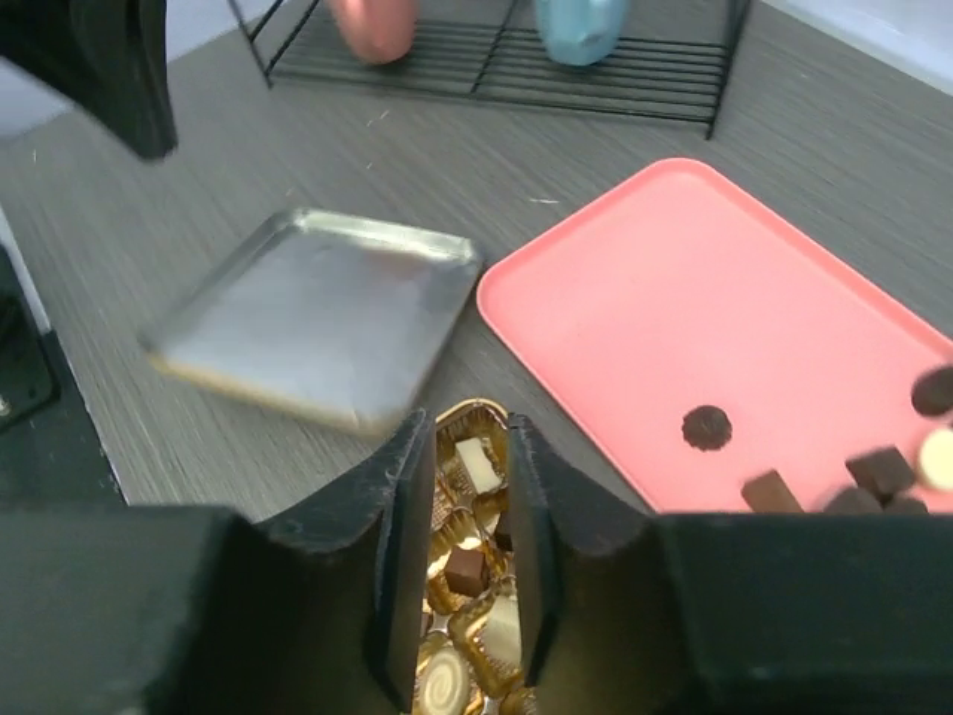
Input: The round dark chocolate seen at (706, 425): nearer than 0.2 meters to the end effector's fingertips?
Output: nope
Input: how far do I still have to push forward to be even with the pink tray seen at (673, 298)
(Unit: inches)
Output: 8.4 inches
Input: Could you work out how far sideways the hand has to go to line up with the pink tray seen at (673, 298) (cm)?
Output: right: 13.9 centimeters
